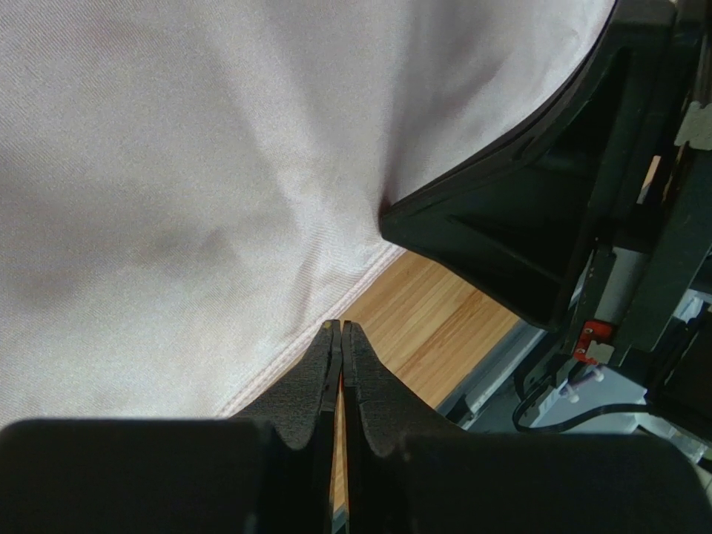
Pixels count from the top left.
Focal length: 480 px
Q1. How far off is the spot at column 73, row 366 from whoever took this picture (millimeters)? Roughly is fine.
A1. 146

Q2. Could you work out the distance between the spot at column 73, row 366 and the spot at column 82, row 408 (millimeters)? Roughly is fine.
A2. 18

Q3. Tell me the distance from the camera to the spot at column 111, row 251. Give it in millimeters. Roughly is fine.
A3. 140

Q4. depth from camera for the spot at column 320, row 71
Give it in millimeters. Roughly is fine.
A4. 160

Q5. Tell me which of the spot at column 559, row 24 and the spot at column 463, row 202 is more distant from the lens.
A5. spot at column 559, row 24

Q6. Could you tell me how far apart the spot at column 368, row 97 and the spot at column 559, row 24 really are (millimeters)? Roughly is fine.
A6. 120

